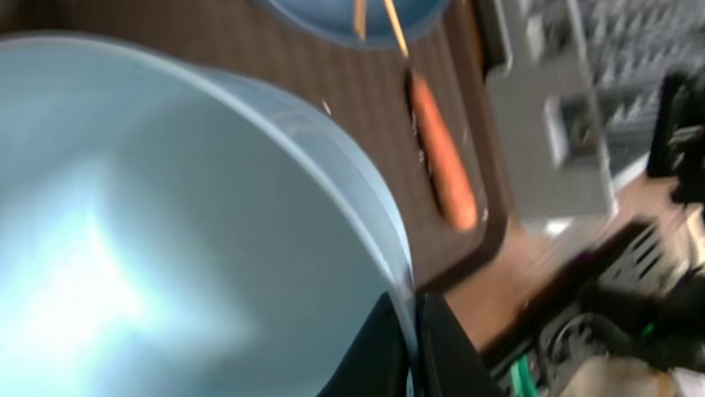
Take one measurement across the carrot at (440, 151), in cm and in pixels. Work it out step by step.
Actual span ≈ 13.2 cm
Endpoints: (415, 74), (466, 229)
Apparent span = √((466 - 415)² + (229 - 74)²) = 163 px
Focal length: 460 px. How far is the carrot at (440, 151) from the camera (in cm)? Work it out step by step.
Distance from the camera = focal length · actual span / apparent span = 460 · 13.2 / 163 = 37.3 cm
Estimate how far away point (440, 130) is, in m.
0.37
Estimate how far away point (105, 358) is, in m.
0.13
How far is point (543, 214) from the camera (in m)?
0.43
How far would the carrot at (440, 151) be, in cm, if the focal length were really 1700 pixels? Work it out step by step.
Distance from the camera = focal length · actual span / apparent span = 1700 · 13.2 / 163 = 137.7 cm
